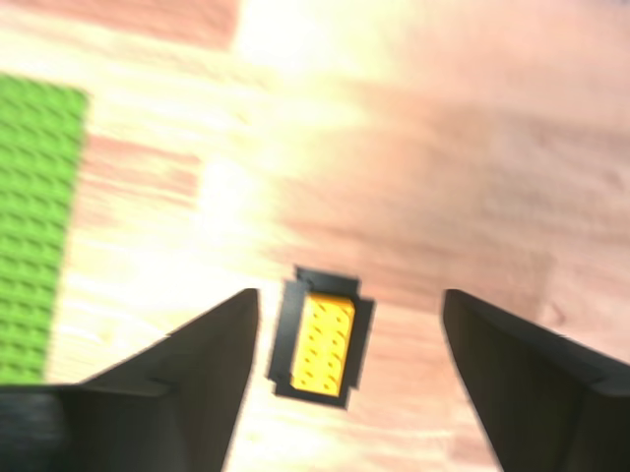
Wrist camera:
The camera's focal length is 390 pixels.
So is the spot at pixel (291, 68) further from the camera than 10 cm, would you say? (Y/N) Y
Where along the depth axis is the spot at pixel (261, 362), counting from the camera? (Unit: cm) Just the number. 29.8
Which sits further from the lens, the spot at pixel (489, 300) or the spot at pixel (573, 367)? spot at pixel (489, 300)
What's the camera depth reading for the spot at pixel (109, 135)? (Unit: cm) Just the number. 28.8
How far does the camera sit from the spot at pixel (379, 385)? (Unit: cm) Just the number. 29.9
